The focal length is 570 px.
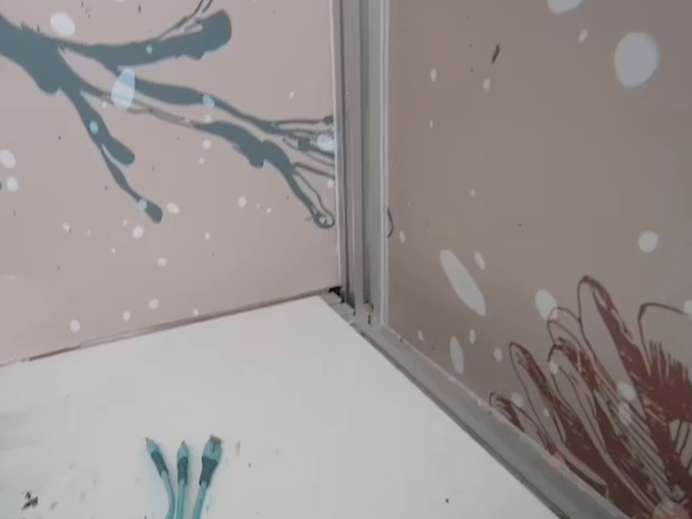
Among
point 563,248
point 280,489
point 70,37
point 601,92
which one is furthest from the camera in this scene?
point 70,37

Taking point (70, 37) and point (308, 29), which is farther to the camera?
point (308, 29)

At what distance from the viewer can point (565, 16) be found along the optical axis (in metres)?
0.35

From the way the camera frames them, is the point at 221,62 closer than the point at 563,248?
No

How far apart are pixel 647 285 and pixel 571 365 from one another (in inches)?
3.02

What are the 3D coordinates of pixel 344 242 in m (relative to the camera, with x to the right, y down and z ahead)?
(-0.007, -0.014, 0.599)

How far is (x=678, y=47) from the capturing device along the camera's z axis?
0.30m

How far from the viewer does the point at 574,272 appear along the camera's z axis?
0.37 meters

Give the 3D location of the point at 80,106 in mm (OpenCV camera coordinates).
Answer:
(-230, -123, 470)

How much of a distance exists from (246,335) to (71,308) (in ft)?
0.58

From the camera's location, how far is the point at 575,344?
380mm

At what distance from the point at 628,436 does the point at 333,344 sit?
209 mm

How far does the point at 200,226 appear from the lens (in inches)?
21.25

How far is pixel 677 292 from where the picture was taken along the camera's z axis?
31.5 cm

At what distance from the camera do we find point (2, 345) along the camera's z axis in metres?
0.48

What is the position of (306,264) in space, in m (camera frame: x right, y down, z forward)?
(-0.046, 0.007, 0.598)

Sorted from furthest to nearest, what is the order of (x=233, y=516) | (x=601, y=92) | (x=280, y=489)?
1. (x=601, y=92)
2. (x=280, y=489)
3. (x=233, y=516)

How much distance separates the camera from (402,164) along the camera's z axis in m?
0.53

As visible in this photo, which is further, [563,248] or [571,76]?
[563,248]

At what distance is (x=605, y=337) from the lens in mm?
358

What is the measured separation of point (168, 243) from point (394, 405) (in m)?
0.27

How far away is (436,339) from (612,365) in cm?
18.6

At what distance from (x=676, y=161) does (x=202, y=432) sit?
29.3 cm
